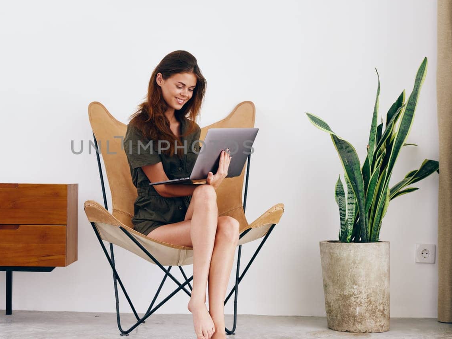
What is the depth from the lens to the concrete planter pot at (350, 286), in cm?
233.0
